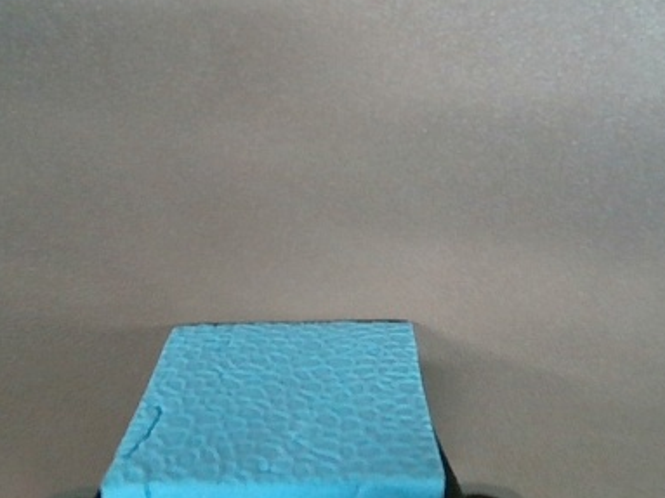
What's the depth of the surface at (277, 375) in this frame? roughly 5.6 inches
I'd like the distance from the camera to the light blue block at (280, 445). roughly 4.8 inches
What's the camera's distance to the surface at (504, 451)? roughly 7.1 inches
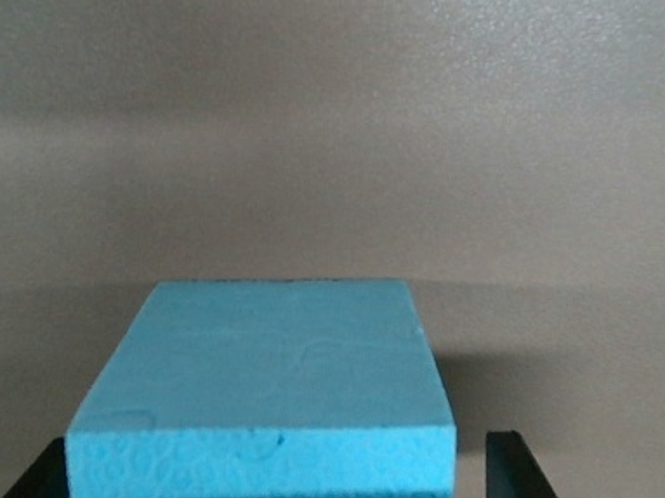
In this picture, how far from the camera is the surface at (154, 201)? roughly 6.0 inches
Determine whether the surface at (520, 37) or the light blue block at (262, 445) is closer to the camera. the light blue block at (262, 445)
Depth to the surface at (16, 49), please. roughly 5.5 inches
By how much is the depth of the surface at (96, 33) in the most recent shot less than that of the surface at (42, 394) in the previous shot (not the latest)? 1.4 inches
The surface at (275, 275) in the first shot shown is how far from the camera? roughly 6.5 inches
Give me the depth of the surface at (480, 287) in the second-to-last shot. roughly 6.6 inches
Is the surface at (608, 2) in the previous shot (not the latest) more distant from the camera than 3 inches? yep
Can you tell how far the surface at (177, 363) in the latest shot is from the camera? roughly 4.8 inches
